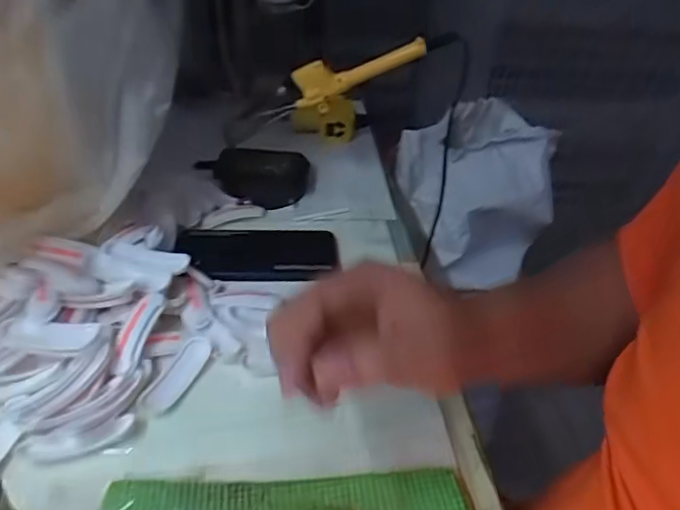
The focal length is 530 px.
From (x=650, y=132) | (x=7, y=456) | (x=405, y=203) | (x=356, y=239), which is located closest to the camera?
(x=7, y=456)

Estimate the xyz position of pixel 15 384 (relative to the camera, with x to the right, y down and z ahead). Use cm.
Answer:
(-23.2, 9.2, 37.8)

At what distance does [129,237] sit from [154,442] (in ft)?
0.628

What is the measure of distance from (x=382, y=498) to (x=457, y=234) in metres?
0.511

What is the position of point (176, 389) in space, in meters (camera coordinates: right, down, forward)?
(-0.121, 0.100, 0.391)

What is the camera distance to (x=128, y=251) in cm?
44.8

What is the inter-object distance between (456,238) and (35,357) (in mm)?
567

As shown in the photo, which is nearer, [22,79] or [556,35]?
[22,79]

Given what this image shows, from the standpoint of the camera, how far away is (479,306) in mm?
325

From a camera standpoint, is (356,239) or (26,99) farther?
(356,239)

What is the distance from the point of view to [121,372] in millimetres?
390

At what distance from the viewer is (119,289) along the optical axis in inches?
16.78

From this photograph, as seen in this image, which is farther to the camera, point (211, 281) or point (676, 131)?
point (676, 131)

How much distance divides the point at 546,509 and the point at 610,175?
5.337 feet

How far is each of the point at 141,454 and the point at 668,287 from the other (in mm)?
342

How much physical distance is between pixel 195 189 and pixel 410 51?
10.89 inches

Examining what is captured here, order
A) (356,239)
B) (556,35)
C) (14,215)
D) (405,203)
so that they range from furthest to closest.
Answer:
(556,35) > (405,203) > (356,239) > (14,215)

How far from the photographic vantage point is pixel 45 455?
13.22 inches

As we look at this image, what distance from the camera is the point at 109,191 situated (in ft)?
1.493

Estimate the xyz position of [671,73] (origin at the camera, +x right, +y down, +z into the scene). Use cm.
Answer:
(98.3, -53.9, 156.9)

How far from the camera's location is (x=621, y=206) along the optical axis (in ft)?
5.844

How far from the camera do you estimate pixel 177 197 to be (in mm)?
600

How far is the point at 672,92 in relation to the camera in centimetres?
161.3
